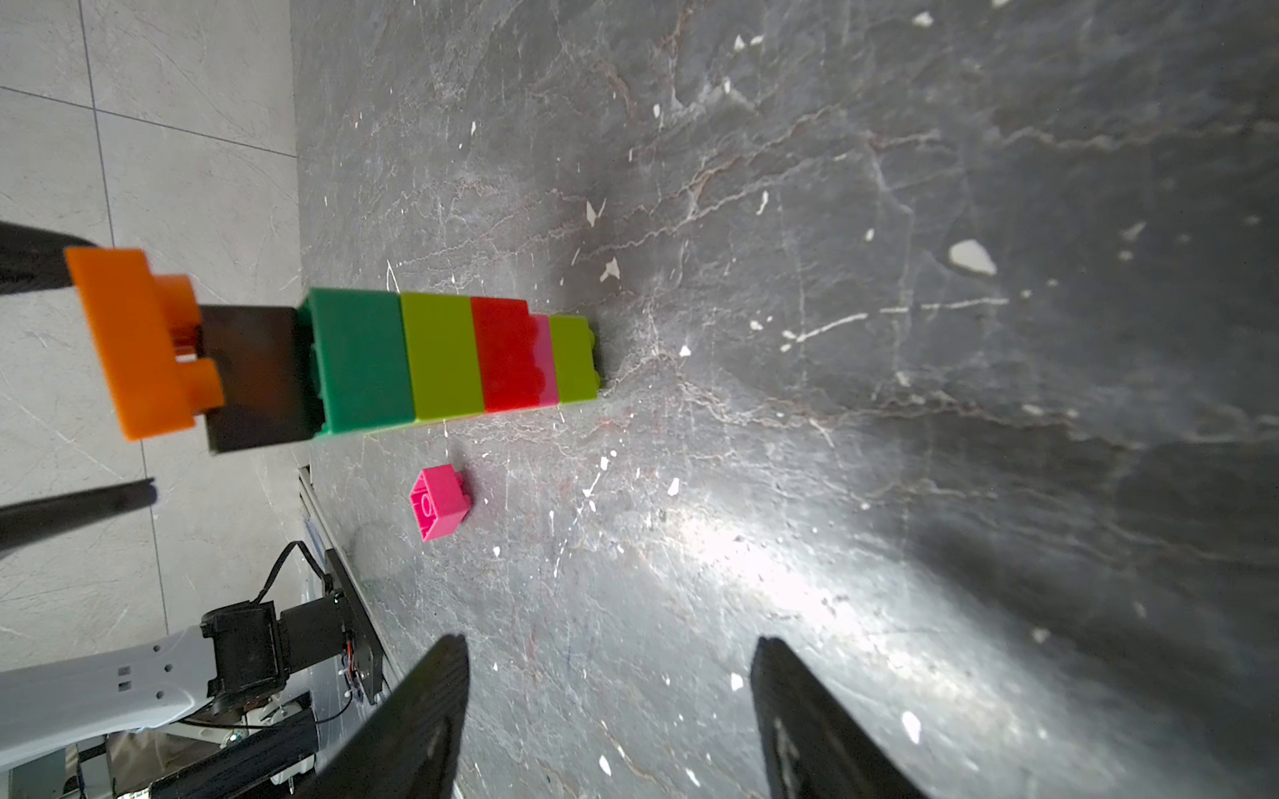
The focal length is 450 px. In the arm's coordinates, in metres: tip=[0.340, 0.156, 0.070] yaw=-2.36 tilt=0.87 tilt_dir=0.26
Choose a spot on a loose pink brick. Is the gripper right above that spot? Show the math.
Loose pink brick: at (440, 501)
Going straight down, the gripper lands at: (762, 568)
Error right in the picture ≈ -0.196 m
Error up in the picture ≈ -0.017 m (measured in the arm's xy plane; from this camera angle, the point appears above the landing spot)
Picture right, in the arm's axes = (cos(yaw), sin(yaw)) = (cos(-2.36), sin(-2.36)) = (-0.710, -0.704)
Picture up, in the arm's axes = (-sin(yaw), cos(yaw)) = (0.704, -0.710)
Move = error right × picture right + error up × picture up = -0.196 × (-0.710, -0.704) + (-0.017) × (0.704, -0.710) = (0.127, 0.150) m
New position = tip + move = (0.340, 0.156) + (0.127, 0.150) = (0.467, 0.306) m
Distance to move = √(0.127² + 0.150²) = 0.197 m
Lined up (within 0.02 m)? 0.197 ≥ 0.02, so no
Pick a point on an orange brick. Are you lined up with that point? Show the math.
Orange brick: at (138, 339)
Going straight down, the gripper lands at: (762, 568)
Error right in the picture ≈ -0.055 m
Error up in the picture ≈ 0.061 m
Picture right, in the arm's axes = (cos(yaw), sin(yaw)) = (cos(-2.36), sin(-2.36)) = (-0.710, -0.704)
Picture up, in the arm's axes = (-sin(yaw), cos(yaw)) = (0.704, -0.710)
Move = error right × picture right + error up × picture up = -0.055 × (-0.710, -0.704) + 0.061 × (0.704, -0.710) = (0.082, -0.005) m
New position = tip + move = (0.340, 0.156) + (0.082, -0.005) = (0.422, 0.151) m
Distance to move = √(0.082² + (-0.005)²) = 0.082 m
Lined up (within 0.02 m)? 0.082 ≥ 0.02, so no
